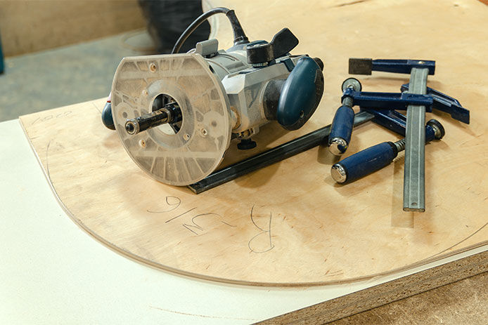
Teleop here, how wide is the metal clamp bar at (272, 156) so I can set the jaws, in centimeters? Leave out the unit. 1.9
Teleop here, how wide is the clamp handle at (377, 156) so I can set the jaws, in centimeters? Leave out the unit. 2.8
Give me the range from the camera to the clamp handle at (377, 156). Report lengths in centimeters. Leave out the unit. 95.3
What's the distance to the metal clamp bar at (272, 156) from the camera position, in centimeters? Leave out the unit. 99.6
